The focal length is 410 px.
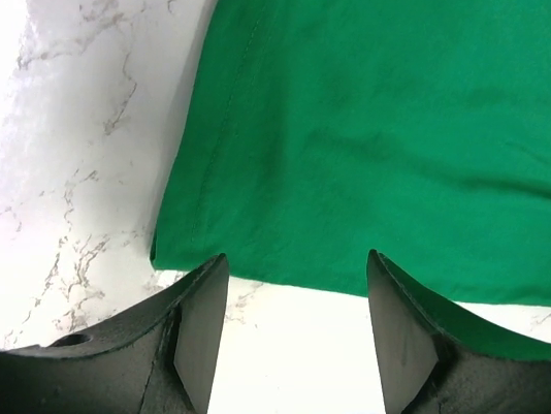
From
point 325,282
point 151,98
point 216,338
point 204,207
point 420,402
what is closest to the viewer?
point 420,402

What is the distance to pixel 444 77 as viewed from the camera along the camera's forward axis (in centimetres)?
19.0

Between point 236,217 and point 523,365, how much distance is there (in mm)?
143

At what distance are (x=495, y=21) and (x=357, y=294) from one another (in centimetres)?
15.6

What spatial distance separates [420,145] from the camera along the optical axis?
0.658 feet

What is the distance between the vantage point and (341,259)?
8.29 inches

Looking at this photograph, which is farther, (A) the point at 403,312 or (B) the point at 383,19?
(B) the point at 383,19

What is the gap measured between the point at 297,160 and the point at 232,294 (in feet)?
0.24

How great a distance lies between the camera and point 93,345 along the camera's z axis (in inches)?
2.82

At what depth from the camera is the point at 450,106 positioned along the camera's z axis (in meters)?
0.20

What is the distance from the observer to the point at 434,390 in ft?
0.24

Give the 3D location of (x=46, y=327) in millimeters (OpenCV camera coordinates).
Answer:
(-93, 49, 169)

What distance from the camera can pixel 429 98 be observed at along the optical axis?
192mm

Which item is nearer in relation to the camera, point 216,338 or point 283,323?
point 216,338

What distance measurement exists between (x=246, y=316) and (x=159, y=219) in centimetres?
7.2

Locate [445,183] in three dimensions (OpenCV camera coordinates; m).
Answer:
(0.094, -0.013, 0.218)

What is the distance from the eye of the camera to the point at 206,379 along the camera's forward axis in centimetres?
11.6

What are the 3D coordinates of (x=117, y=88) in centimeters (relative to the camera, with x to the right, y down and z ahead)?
(-5.5, -4.1, 14.3)

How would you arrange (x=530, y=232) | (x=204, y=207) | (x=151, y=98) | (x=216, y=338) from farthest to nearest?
1. (x=530, y=232)
2. (x=204, y=207)
3. (x=151, y=98)
4. (x=216, y=338)

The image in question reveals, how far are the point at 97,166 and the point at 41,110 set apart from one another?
0.082ft

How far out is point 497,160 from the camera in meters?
0.23

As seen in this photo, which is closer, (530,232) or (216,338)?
(216,338)

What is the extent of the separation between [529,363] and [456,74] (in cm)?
18.2
